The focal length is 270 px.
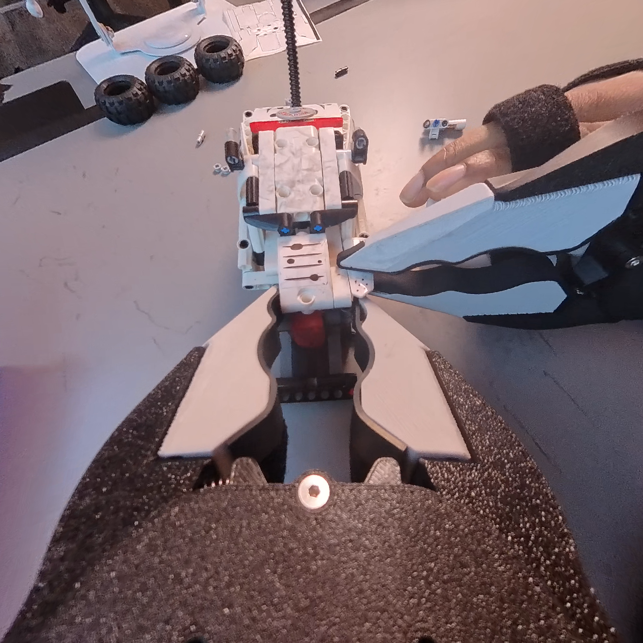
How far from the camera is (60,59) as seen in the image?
1.210 feet

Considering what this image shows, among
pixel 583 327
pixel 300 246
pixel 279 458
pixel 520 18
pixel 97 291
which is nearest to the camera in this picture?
pixel 300 246

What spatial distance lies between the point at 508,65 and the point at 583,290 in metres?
0.339

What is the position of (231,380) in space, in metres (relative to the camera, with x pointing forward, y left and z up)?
(0.082, 0.027, -0.018)

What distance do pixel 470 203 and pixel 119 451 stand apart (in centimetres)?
12.9

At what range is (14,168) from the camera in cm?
28.5

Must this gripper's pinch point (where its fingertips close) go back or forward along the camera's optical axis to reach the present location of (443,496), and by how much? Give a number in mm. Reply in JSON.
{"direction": "back", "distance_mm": 97}

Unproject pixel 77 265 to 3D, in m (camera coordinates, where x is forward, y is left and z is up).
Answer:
(0.230, 0.208, 0.048)

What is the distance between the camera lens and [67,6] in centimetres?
201.8

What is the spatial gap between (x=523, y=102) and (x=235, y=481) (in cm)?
15.7

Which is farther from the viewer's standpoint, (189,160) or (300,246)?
(189,160)

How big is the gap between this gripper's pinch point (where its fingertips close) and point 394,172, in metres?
0.172

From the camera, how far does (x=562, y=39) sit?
0.315 m

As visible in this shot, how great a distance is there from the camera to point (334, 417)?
0.171 m

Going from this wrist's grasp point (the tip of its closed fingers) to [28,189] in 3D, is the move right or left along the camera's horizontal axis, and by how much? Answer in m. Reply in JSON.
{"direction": "left", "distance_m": 0.295}

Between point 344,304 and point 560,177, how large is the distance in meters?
0.085

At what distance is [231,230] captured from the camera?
0.236 m

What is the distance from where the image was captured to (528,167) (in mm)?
103

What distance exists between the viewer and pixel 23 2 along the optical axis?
2.137 meters

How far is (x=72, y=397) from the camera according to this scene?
185 mm

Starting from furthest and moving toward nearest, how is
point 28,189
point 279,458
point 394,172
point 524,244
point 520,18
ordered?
point 520,18 → point 28,189 → point 394,172 → point 279,458 → point 524,244

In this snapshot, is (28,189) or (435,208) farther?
(28,189)

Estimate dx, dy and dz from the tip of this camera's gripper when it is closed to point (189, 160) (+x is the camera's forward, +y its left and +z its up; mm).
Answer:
(122, 135, 149)

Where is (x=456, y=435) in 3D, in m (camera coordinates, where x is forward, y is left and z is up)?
(0.067, -0.033, -0.028)

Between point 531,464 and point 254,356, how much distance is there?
0.079 m

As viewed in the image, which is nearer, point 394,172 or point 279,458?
point 279,458

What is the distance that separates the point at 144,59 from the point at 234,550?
1.737 ft
